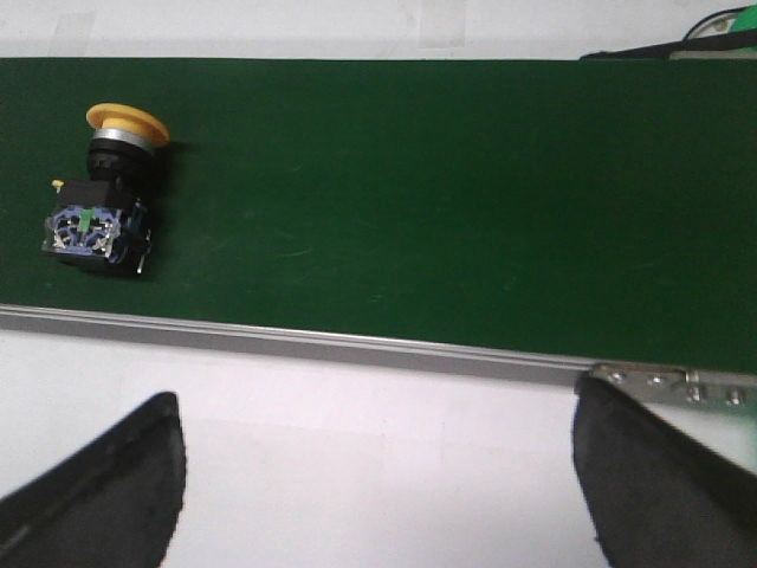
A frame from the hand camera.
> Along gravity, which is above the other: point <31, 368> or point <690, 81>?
Point <690, 81> is higher.
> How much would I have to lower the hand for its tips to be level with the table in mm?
The drop is 197 mm.
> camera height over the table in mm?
The camera is at 317 mm.
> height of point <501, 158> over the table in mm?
Its height is 70 mm.
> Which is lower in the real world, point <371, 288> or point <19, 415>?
It's point <19, 415>.
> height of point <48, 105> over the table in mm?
Its height is 70 mm.
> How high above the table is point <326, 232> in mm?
Its height is 69 mm.
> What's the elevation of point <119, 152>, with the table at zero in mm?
It's 89 mm up.
